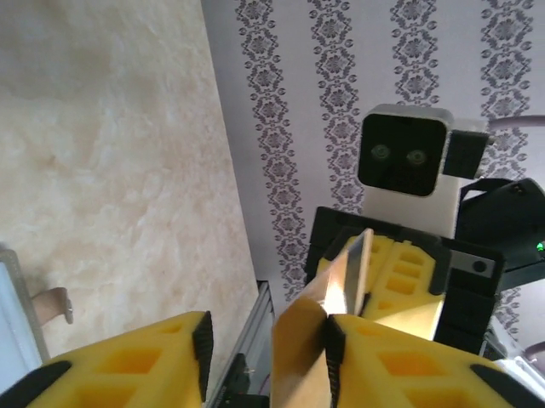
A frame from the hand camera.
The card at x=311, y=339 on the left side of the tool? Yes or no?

no

